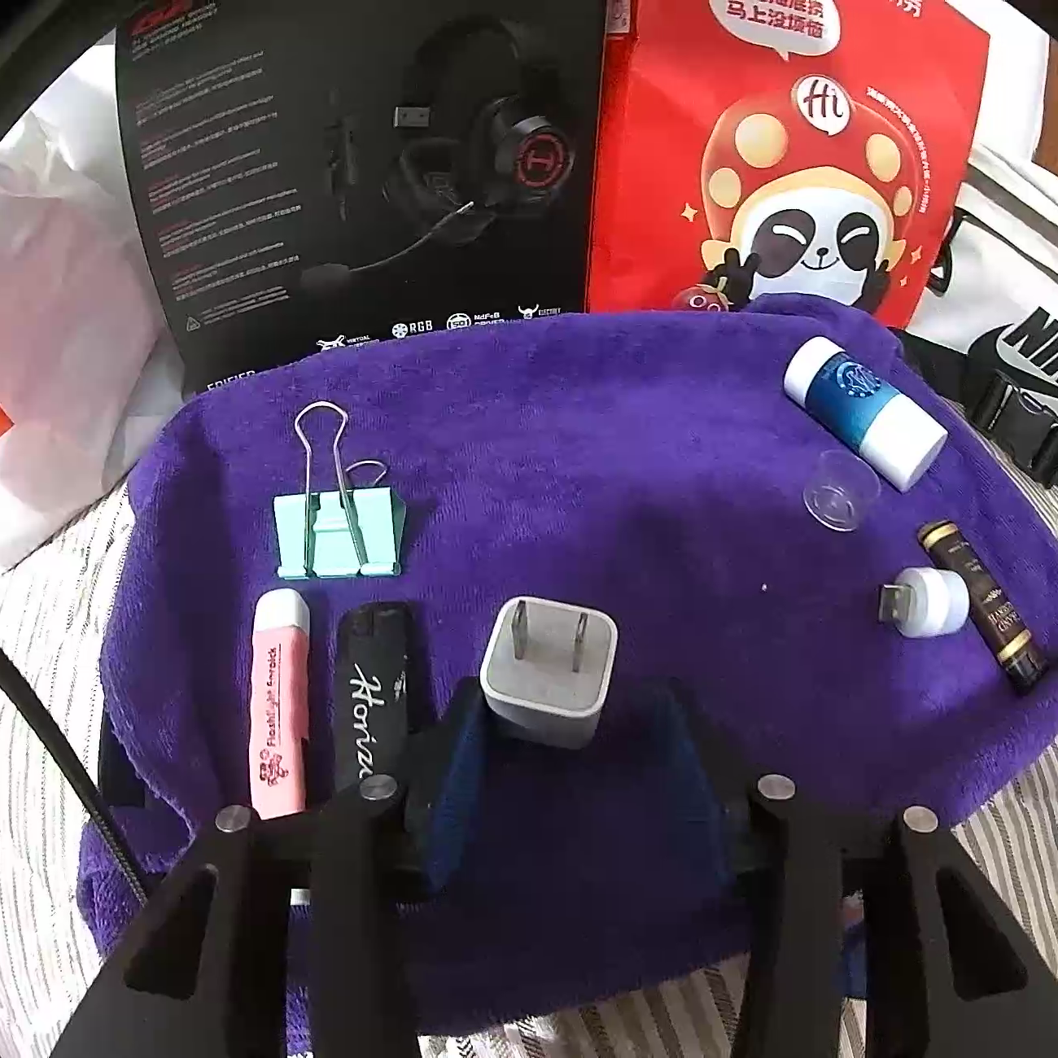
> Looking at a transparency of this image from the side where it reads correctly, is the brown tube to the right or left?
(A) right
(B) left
A
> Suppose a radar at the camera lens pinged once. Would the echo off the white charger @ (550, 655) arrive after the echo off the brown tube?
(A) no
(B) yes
A
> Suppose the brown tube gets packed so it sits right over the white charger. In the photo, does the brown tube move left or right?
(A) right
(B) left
B
